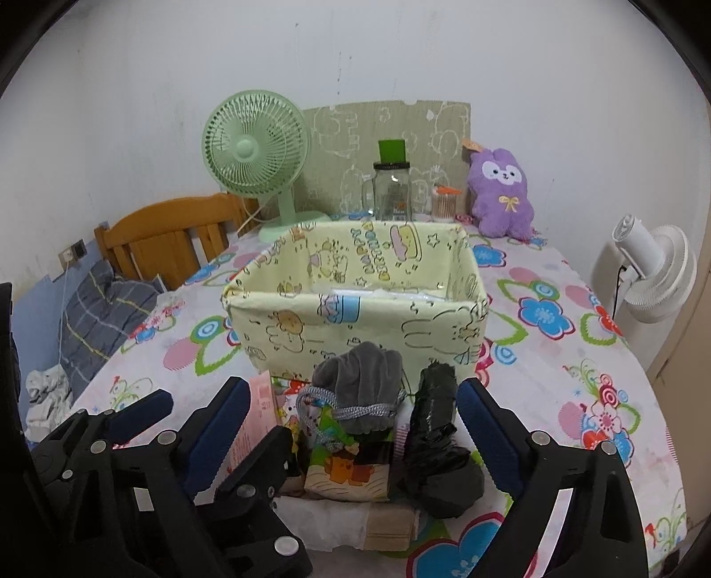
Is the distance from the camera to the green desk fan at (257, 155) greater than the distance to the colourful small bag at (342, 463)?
yes

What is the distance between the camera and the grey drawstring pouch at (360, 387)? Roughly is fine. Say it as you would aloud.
sixteen centimetres

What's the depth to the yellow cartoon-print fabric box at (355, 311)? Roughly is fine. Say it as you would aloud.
seventeen centimetres

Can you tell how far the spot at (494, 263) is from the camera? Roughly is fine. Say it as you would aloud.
forty centimetres

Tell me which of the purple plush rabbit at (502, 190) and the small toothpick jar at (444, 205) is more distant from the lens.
the small toothpick jar

